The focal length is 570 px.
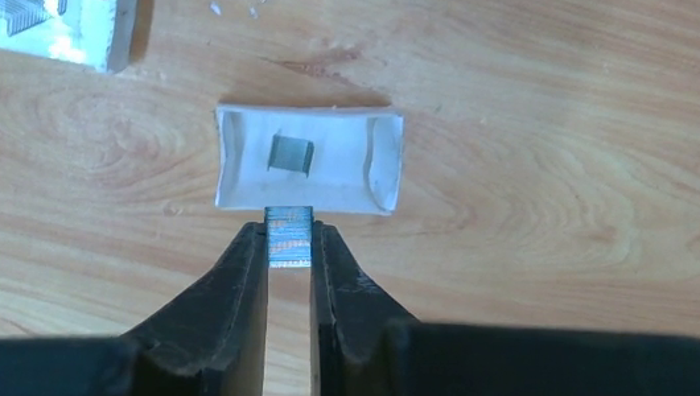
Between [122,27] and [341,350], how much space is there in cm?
11.7

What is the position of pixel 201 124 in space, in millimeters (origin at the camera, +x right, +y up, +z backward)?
(-46, 23, -170)

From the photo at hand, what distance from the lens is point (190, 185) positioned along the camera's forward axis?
17.6cm

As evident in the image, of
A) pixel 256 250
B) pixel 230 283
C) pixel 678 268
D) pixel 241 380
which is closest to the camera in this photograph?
pixel 241 380

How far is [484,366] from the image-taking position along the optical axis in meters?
0.03

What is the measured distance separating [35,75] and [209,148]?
0.184 ft

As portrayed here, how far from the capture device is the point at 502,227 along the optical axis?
0.20m

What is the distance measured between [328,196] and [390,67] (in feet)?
0.14

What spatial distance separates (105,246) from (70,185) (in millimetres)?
23

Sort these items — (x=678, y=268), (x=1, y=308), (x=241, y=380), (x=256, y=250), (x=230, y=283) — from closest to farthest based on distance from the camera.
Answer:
(x=241, y=380) → (x=230, y=283) → (x=256, y=250) → (x=1, y=308) → (x=678, y=268)

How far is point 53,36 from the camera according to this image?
138 mm

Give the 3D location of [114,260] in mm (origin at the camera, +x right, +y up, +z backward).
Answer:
(-78, -21, -182)

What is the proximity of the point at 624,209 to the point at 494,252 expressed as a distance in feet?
0.15

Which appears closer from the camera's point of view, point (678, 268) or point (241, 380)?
point (241, 380)

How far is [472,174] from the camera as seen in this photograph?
188mm

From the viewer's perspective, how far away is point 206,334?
0.254 feet

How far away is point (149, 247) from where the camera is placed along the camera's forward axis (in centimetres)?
18.2

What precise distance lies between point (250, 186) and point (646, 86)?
127 millimetres

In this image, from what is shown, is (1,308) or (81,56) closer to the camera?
(81,56)

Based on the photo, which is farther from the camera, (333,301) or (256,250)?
(256,250)

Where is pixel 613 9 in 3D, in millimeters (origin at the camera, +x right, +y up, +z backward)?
(78, 56, -175)

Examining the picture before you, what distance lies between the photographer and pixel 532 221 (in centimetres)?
19.6

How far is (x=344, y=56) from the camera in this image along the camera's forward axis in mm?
168
